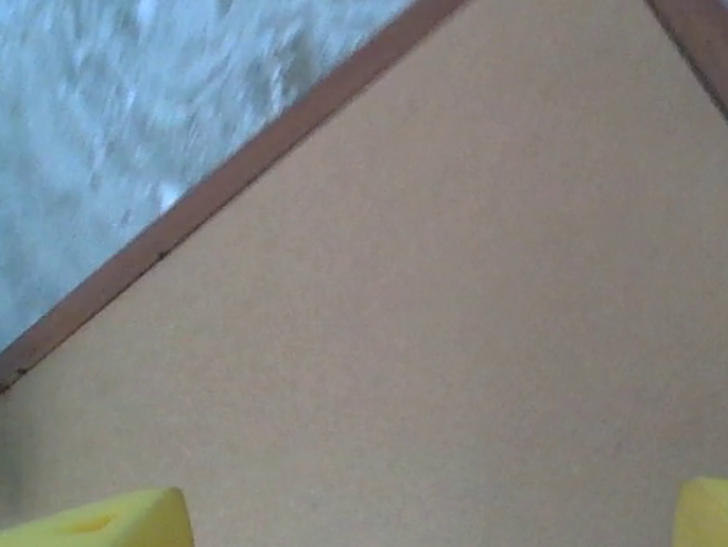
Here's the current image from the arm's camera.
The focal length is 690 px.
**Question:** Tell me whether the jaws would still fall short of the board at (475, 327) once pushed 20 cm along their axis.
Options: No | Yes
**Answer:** No

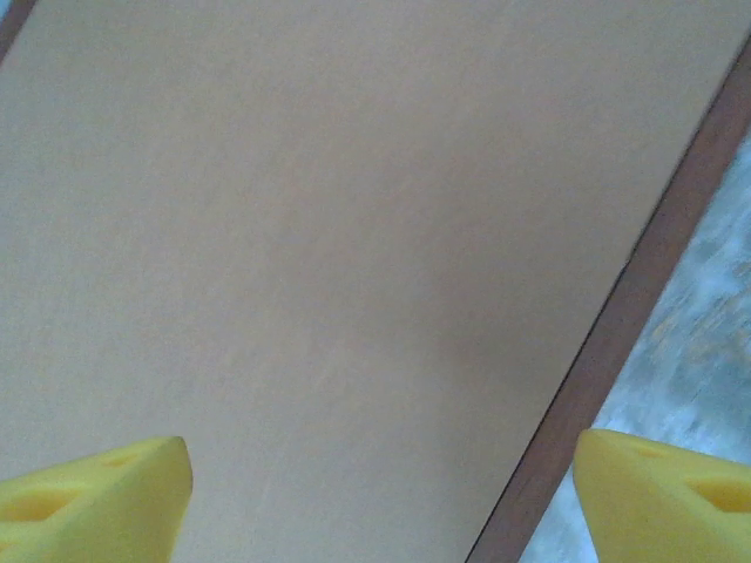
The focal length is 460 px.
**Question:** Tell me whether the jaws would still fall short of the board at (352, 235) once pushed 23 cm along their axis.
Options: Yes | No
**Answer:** No

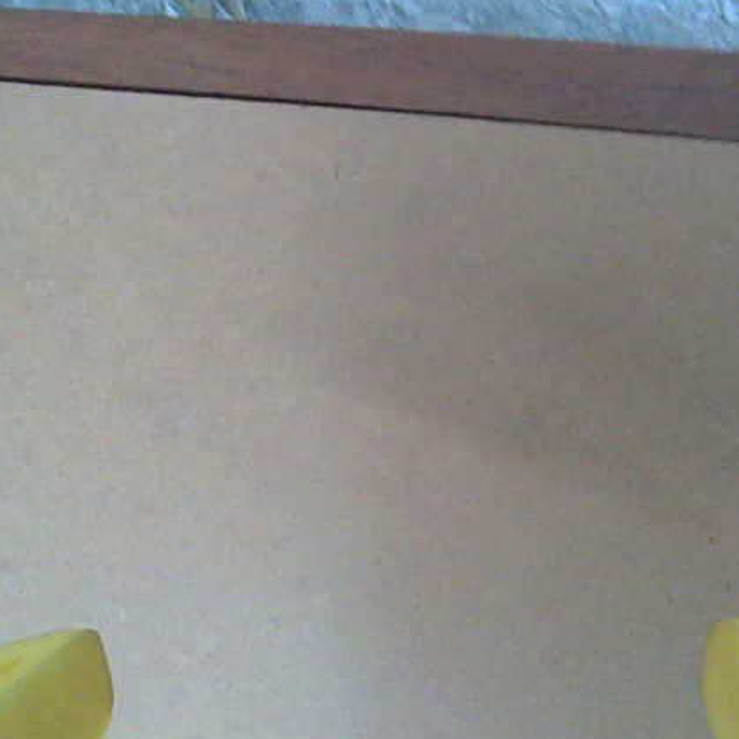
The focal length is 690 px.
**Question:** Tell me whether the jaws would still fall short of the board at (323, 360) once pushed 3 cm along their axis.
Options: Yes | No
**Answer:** Yes

